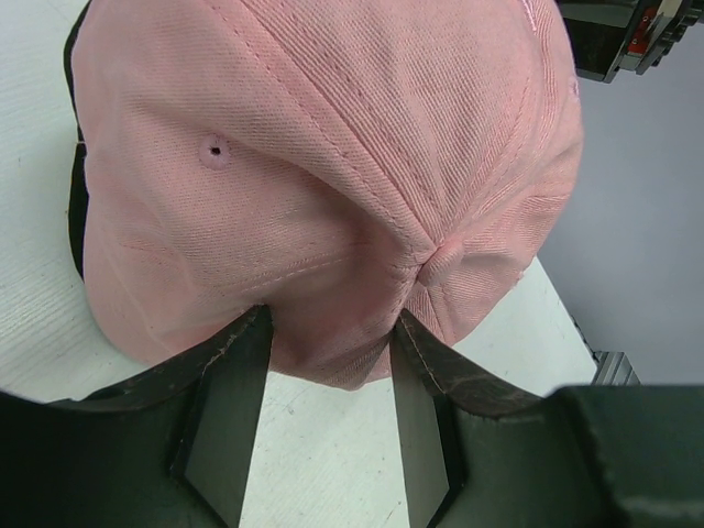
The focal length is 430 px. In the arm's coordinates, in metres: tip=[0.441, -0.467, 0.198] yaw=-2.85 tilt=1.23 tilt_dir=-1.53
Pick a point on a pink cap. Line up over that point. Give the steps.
Pink cap: at (341, 164)
Spot straight below the gripper: (328, 316)
Error right in the picture ≈ -0.030 m (as if seen from straight overhead; perspective puts the point's pixel right of the landing spot)
Error up in the picture ≈ 0.025 m
Picture right, in the arm's axes = (cos(yaw), sin(yaw)) = (cos(-2.85), sin(-2.85)) = (-0.958, -0.287)
Picture up, in the arm's axes = (-sin(yaw), cos(yaw)) = (0.287, -0.958)
Move = error right × picture right + error up × picture up = -0.030 × (-0.958, -0.287) + 0.025 × (0.287, -0.958) = (0.036, -0.015) m
Goal = tip + move = (0.441, -0.467) + (0.036, -0.015) = (0.477, -0.482) m
Distance to move = √(0.036² + (-0.015)²) = 0.039 m
Lined up before the move (within 0.02 m)? 0.039 ≥ 0.02, so no
